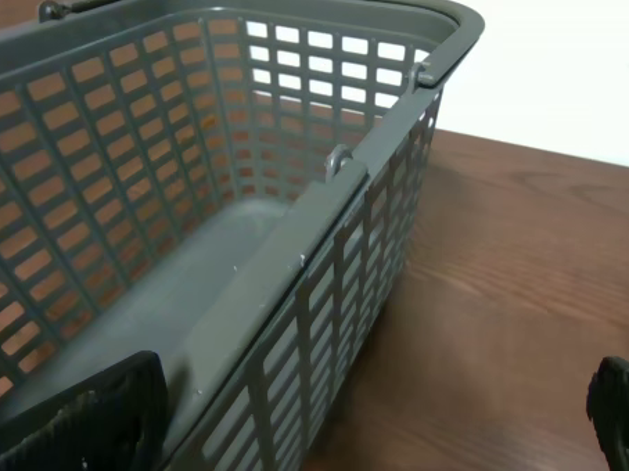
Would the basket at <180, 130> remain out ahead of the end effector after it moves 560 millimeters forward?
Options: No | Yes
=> No
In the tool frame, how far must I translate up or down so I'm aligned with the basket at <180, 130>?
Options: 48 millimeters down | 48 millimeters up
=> 48 millimeters down
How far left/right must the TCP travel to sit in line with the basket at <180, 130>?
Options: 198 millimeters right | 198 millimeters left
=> 198 millimeters left
